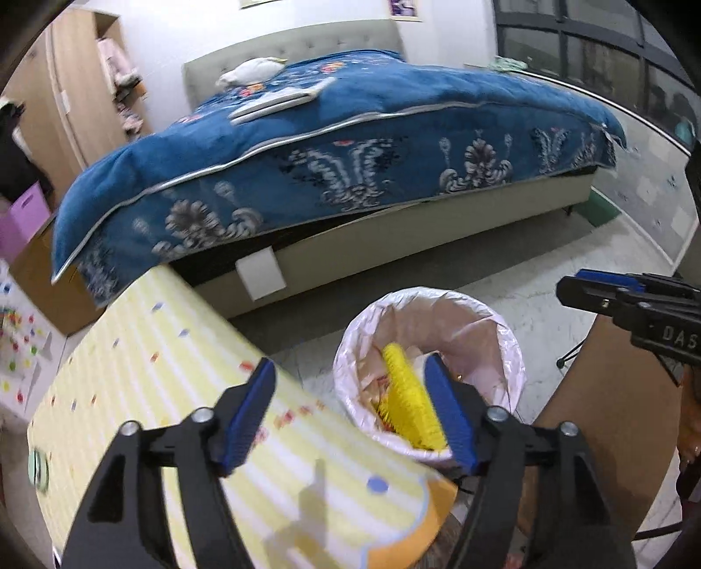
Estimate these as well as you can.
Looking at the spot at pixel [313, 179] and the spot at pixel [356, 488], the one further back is the spot at pixel [313, 179].
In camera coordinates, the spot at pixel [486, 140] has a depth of 18.1 inches.
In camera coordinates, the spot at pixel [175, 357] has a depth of 8.9 inches.
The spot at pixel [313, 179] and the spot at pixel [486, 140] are 15.1 inches apart.
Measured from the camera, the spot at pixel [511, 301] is 27.8 inches away.
